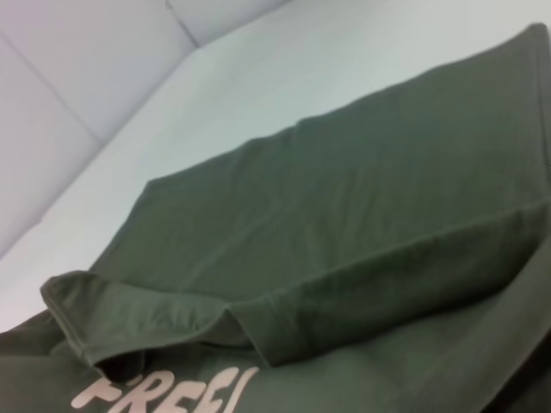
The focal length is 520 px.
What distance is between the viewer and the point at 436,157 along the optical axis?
416 mm

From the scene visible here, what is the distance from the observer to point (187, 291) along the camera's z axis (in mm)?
470

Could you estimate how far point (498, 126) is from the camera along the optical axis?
402 mm

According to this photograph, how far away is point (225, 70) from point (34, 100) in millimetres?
365

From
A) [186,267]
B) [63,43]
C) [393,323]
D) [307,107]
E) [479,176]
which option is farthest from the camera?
[63,43]

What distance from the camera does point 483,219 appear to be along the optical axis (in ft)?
1.089

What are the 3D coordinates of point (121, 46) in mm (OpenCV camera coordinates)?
(-352, -361, 1171)

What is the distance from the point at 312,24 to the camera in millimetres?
906

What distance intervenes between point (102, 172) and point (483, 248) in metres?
0.789

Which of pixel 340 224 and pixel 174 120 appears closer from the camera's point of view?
pixel 340 224

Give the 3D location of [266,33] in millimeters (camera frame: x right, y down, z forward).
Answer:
(-27, -351, 1045)

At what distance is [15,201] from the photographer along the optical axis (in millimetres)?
957

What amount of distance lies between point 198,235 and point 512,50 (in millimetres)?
346

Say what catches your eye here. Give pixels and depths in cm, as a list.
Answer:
- lettering (164,391): 38.5 cm
- shirt (344,215): 42.5 cm

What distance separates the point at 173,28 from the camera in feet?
4.244

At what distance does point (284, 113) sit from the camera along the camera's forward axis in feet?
2.220

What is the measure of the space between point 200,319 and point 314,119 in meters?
0.286

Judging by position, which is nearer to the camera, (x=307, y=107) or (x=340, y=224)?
(x=340, y=224)
